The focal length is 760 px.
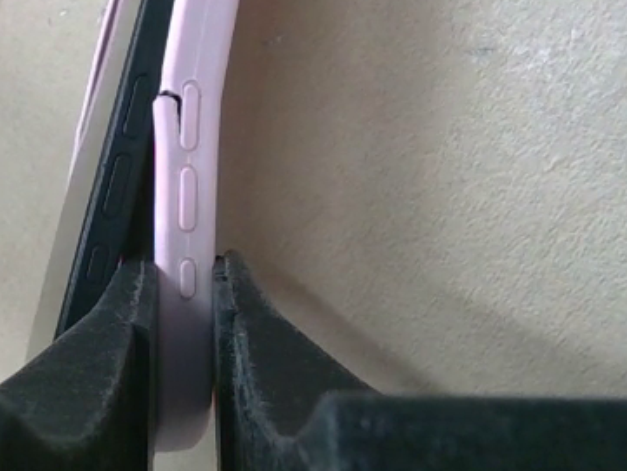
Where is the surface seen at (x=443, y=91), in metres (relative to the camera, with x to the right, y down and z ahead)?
(0.027, -0.031, 0.164)

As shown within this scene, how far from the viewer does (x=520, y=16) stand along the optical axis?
0.154 metres

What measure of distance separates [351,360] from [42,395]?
11.2 centimetres

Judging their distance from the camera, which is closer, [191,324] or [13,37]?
[191,324]

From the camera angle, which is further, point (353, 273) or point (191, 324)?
point (353, 273)

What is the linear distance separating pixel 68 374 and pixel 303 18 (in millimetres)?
124

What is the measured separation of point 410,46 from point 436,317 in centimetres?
5.9

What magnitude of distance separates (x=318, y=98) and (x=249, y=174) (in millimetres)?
28

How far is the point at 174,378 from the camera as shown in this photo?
129 mm

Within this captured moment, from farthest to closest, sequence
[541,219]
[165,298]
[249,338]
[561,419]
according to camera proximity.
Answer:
1. [541,219]
2. [165,298]
3. [249,338]
4. [561,419]

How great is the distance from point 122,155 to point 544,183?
0.081 m

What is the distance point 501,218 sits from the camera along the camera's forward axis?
0.159 m

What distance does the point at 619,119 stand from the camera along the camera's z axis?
0.146m

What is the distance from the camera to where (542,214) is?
0.507 ft

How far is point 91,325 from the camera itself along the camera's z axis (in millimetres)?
100

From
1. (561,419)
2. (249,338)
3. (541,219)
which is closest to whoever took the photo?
(561,419)

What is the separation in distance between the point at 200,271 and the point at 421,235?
0.188 ft

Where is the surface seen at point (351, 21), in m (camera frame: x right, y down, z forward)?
(0.008, -0.050, 0.176)

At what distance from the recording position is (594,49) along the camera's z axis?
147 mm

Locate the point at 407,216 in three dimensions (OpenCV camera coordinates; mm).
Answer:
(20, -4, 171)

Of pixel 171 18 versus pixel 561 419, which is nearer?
pixel 561 419

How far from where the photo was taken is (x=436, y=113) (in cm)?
16.5

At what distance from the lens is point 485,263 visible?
0.161 m
